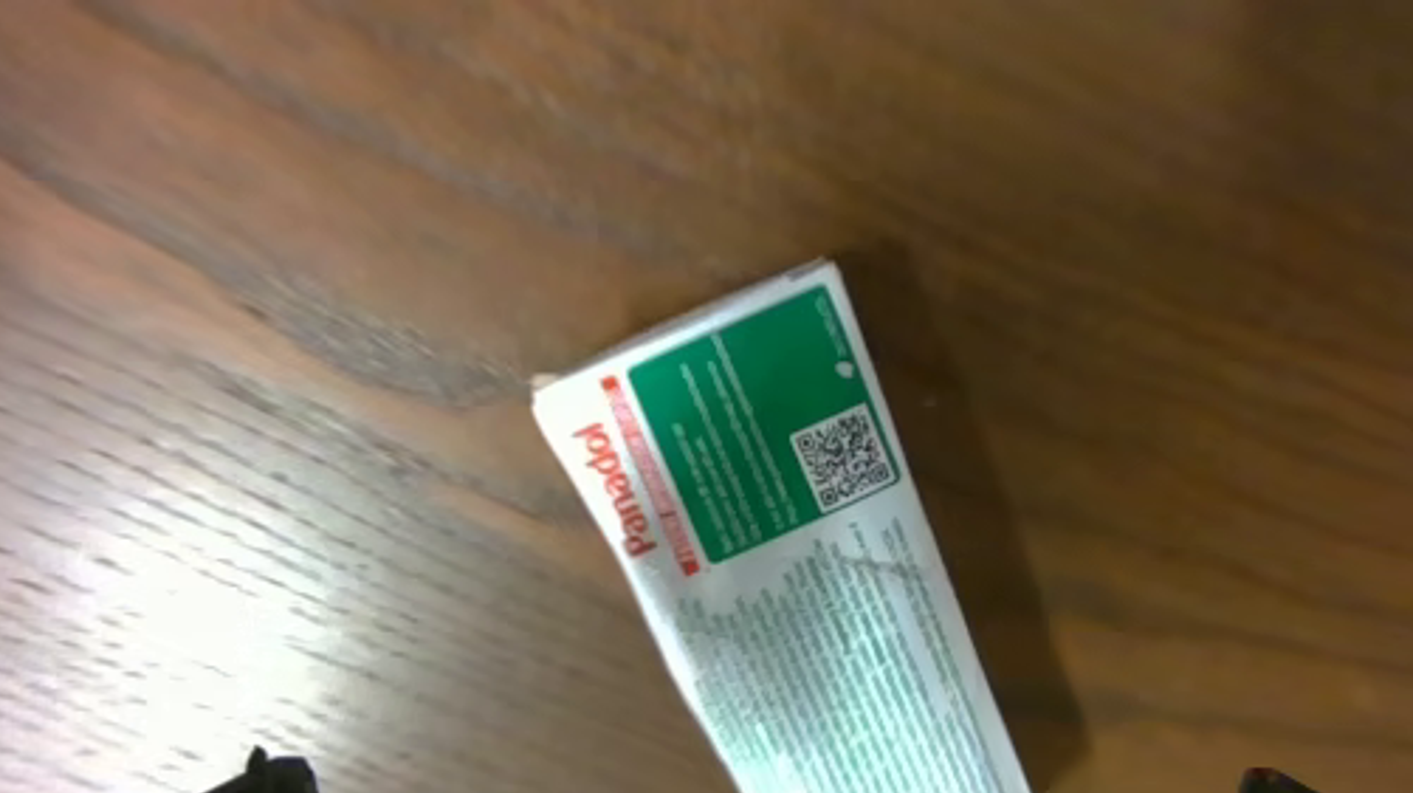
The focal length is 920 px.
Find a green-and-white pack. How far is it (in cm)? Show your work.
Location: (717, 427)
Edge pixels: (679, 690), (946, 574)
Span in pixels = √((946 − 679)² + (690 − 574)²) = 291 px
Real span ≈ 4.7 cm
Distance = focal length × real span / span in pixels = 920 × 4.7 / 291 = 14.9 cm
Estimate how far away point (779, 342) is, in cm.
14.3
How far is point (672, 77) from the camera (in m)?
0.159
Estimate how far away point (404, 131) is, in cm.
15.7
